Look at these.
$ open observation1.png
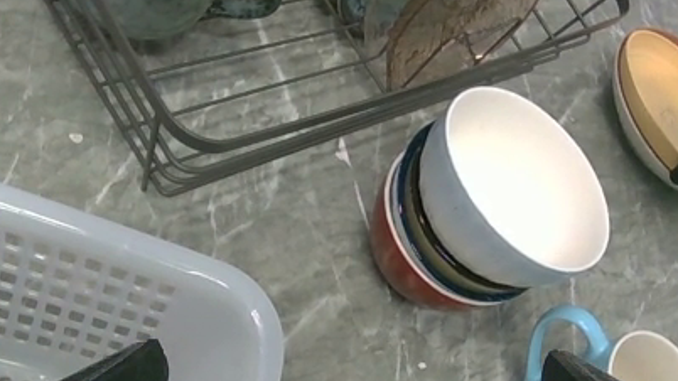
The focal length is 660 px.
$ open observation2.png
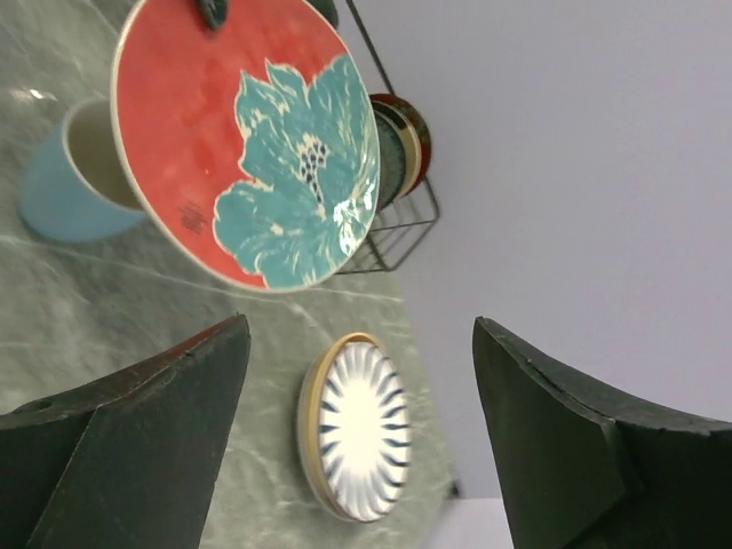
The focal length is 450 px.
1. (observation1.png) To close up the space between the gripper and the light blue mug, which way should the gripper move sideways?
right
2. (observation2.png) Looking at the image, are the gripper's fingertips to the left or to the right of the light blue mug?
right
